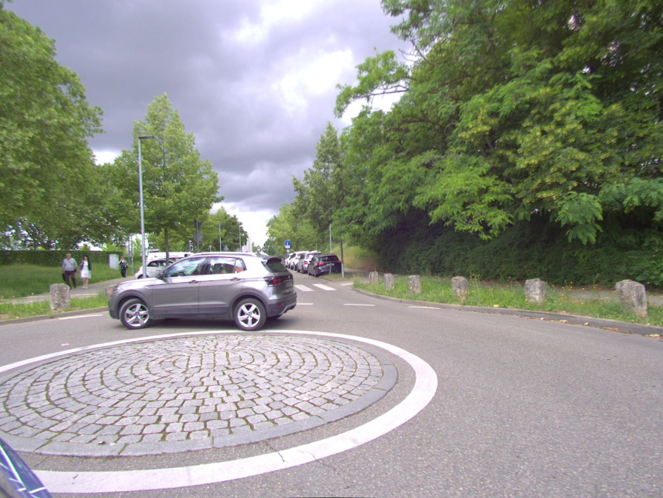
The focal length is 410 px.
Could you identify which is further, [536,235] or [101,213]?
[101,213]

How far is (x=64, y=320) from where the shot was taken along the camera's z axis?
9.56 metres

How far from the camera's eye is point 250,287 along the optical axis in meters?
8.24

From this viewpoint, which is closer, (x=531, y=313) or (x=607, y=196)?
(x=531, y=313)

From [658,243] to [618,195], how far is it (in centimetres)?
207

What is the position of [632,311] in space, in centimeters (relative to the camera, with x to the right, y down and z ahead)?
(578, 117, 795)

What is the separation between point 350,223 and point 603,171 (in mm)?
13287

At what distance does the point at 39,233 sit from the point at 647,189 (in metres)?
61.2

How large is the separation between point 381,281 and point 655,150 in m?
9.59

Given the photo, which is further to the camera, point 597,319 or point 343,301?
point 343,301

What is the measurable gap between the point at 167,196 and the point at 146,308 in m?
13.9

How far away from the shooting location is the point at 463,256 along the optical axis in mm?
17851

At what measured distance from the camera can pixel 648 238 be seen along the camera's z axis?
11.5 m

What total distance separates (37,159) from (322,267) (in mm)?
15870

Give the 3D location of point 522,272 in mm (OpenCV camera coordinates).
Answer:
(6758, 802, 14640)

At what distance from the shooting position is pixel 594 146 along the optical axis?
10.6m

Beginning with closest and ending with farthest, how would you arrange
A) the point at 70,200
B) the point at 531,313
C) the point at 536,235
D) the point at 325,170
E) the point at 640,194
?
the point at 531,313 < the point at 640,194 < the point at 536,235 < the point at 325,170 < the point at 70,200

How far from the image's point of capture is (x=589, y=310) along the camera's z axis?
8.67m

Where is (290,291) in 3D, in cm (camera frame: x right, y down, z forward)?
(-82, 83, 838)

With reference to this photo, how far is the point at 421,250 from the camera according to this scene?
20.6m

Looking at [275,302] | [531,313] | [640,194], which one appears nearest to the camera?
[275,302]

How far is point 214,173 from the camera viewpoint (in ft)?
68.0

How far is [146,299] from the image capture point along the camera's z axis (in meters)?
8.74
